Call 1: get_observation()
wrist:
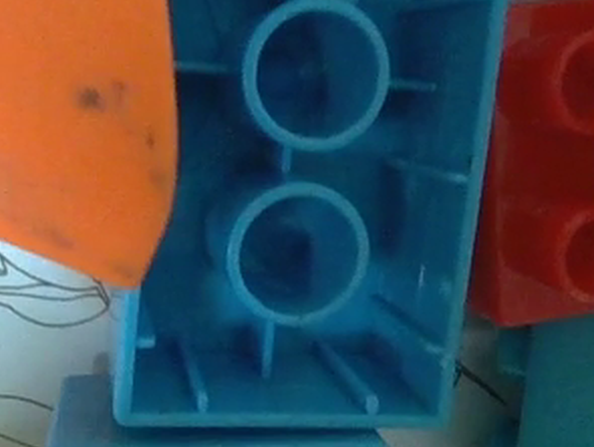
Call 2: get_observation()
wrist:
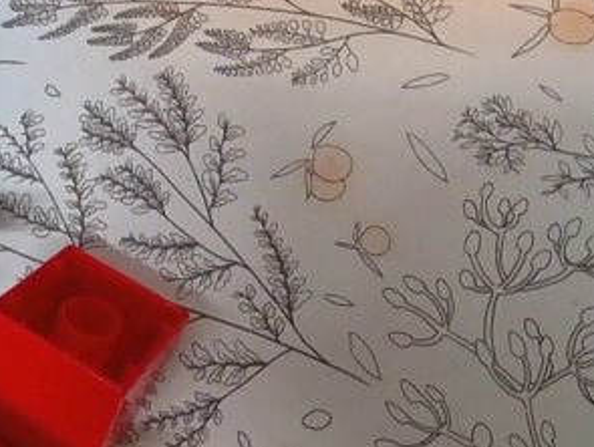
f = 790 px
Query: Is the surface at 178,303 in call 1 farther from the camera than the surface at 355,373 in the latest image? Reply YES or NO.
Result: NO
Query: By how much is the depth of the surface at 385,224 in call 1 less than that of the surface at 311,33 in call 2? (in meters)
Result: 0.107 metres
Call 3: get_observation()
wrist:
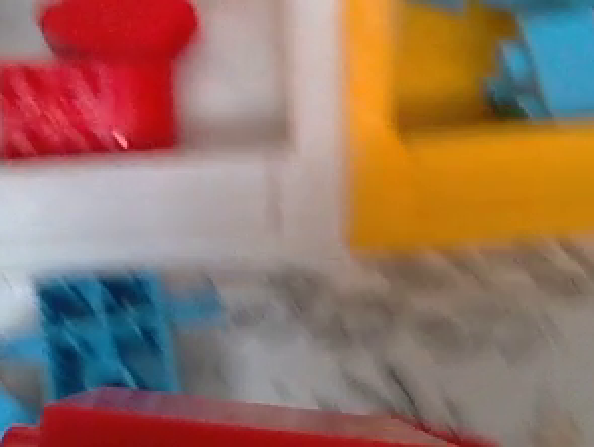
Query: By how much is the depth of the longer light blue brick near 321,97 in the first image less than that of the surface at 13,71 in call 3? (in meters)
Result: 0.128 metres
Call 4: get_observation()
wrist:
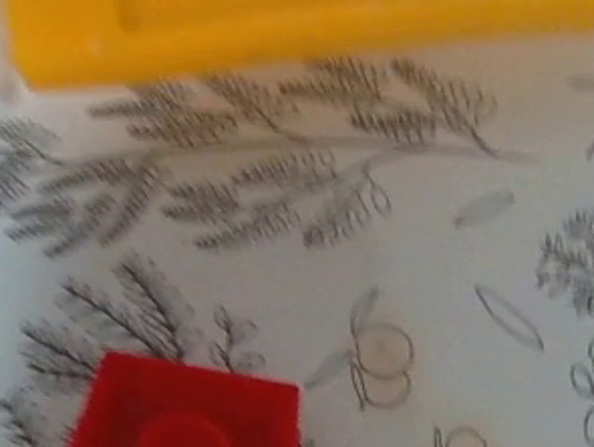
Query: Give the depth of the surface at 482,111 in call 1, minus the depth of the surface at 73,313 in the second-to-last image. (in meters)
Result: -0.122 metres
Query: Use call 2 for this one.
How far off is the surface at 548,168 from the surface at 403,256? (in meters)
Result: 0.039 metres
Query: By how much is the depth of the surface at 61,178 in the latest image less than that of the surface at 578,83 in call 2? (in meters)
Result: 0.058 metres
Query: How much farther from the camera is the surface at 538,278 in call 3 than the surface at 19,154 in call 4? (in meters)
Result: 0.087 metres
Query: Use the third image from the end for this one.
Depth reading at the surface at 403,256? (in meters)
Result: 0.180 metres
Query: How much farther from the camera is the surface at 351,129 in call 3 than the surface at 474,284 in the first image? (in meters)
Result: 0.090 metres
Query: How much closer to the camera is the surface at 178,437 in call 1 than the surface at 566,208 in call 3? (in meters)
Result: 0.118 metres
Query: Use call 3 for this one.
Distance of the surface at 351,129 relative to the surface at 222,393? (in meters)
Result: 0.079 metres
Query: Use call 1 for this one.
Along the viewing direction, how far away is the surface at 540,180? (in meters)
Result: 0.080 metres
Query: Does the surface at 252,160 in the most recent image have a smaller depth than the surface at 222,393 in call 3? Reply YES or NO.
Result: YES
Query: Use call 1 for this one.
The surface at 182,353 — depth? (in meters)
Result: 0.079 metres
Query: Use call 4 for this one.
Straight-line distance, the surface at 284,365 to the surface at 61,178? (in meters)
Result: 0.050 metres
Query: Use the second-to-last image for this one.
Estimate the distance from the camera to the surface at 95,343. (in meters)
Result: 0.190 metres
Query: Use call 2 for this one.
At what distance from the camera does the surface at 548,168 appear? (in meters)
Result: 0.186 metres
